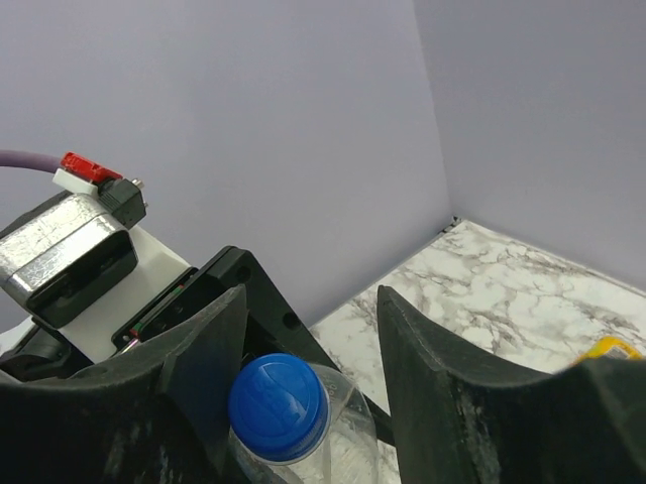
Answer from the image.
<question>Judging by the camera view, is the blue cap near column 277, row 397 farther away than 1 inch from the gripper's fingertips, straight-line?
1. Yes
2. No</question>
<answer>1</answer>
<question>If the gripper's fingertips can go 0.9 inches, is the bottle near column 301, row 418 close enough to reach in a straight line?
1. Yes
2. No</question>
<answer>2</answer>
